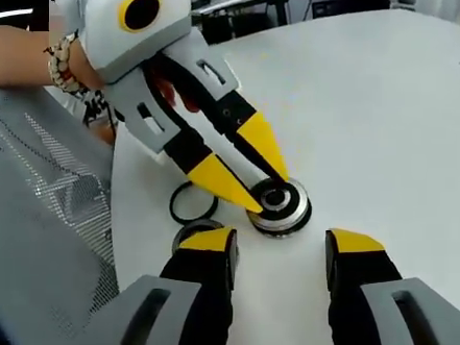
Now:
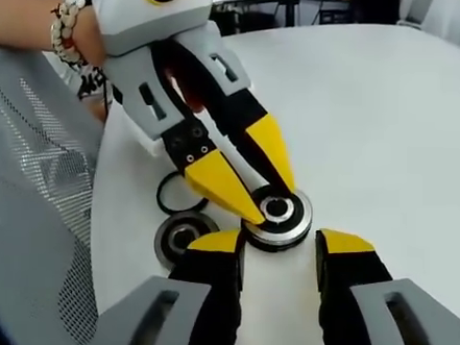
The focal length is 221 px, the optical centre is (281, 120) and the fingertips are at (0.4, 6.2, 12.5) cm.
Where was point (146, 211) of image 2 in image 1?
[163, 223]
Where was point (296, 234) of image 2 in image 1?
[294, 219]
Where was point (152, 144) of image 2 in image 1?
[158, 157]
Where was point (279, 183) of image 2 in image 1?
[274, 175]
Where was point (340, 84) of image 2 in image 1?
[333, 78]
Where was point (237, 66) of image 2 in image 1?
[224, 69]
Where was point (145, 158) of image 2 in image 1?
[157, 172]
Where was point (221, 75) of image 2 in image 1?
[210, 81]
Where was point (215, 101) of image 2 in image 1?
[208, 107]
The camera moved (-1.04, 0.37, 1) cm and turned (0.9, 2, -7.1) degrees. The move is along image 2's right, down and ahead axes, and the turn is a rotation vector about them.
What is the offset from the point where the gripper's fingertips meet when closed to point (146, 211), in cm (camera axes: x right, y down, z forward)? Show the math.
Match in image 1: (163, 223)
Lens distortion: too large to triangulate
Estimated depth ~ 13.1 cm
Right of the camera ~ -10.0 cm
Down from the camera ~ 6.7 cm
Offset = (right, down, depth) - fingertips = (-10.0, 6.7, 13.1) - (0.4, 6.2, 12.5) = (-10.4, 0.5, 0.6) cm
Between the fingers? no
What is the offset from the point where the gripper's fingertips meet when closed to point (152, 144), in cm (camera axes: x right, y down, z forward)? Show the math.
Match in image 1: (158, 157)
Lens distortion: too large to triangulate
Estimated depth ~ 19.1 cm
Right of the camera ~ -12.7 cm
Down from the camera ~ 2.4 cm
Offset = (right, down, depth) - fingertips = (-12.7, 2.4, 19.1) - (0.4, 6.2, 12.5) = (-13.1, -3.8, 6.6) cm
Between the fingers? no
